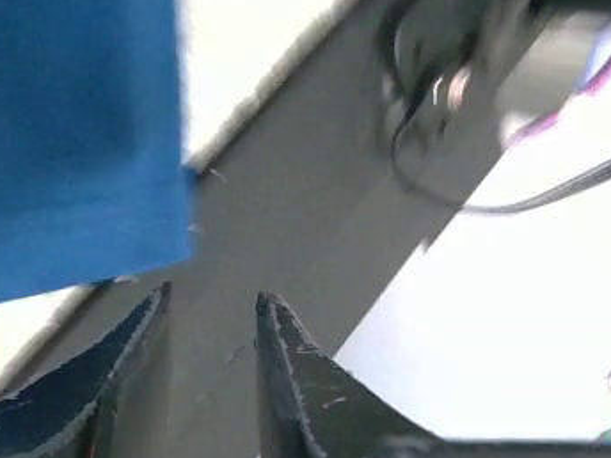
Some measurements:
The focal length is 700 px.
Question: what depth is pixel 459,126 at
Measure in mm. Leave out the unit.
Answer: 291

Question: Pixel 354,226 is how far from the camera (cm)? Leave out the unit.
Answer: 27.1

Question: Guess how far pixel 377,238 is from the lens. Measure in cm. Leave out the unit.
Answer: 28.6

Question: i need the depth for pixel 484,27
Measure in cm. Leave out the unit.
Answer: 27.4

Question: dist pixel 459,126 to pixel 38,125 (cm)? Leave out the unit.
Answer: 18.0

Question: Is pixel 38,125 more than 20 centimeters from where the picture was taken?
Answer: No

